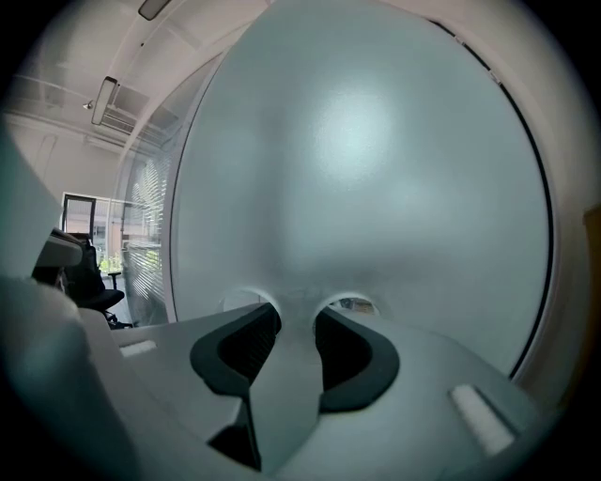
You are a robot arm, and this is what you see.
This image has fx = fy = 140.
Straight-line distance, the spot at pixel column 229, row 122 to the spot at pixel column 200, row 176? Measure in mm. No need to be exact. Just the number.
182
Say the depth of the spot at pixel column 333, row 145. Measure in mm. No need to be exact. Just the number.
244
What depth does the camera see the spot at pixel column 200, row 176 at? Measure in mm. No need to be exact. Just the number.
359
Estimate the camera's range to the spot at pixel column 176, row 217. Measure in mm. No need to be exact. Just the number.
396
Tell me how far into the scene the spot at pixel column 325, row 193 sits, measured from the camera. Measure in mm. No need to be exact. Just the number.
248
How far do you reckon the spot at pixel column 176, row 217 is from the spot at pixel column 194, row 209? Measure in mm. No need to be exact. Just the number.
118
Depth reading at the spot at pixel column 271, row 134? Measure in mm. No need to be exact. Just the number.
284
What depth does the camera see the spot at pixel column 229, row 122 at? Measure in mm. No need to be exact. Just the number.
329
